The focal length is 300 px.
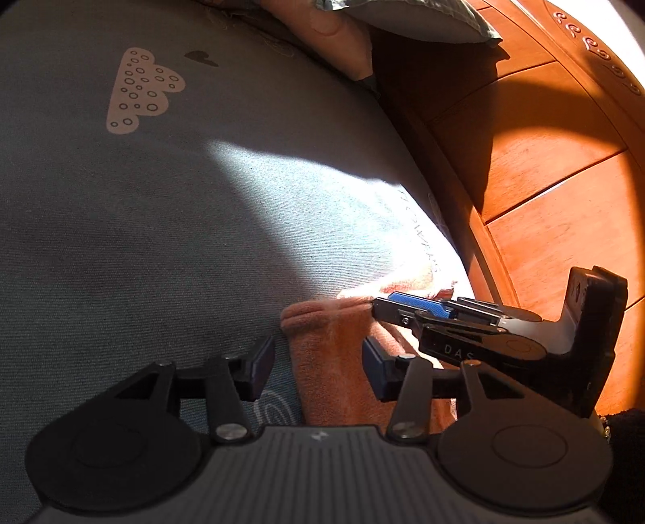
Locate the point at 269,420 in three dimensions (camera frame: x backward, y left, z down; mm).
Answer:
(-158, 29, 85)

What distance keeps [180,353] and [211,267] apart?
0.056 meters

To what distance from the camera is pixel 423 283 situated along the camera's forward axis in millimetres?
310

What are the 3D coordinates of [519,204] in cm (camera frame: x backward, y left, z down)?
(-44.5, -35.8, -12.3)

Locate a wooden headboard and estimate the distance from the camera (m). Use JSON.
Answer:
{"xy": [564, 181], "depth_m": 0.386}

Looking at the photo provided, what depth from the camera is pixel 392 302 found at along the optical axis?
0.720 ft

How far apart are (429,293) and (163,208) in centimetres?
26.5

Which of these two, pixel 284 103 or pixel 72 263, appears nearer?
pixel 72 263

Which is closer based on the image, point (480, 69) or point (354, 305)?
point (354, 305)

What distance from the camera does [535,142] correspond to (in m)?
0.416

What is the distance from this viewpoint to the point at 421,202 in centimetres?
48.1

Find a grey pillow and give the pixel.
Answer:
(410,20)

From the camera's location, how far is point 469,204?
488 mm

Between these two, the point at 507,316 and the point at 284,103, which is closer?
the point at 507,316

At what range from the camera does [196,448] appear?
0.052m

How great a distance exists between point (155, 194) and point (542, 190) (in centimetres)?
56.5

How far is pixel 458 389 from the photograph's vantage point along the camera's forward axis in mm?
84

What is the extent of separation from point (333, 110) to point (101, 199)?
0.372 m

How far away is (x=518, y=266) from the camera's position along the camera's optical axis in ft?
1.468
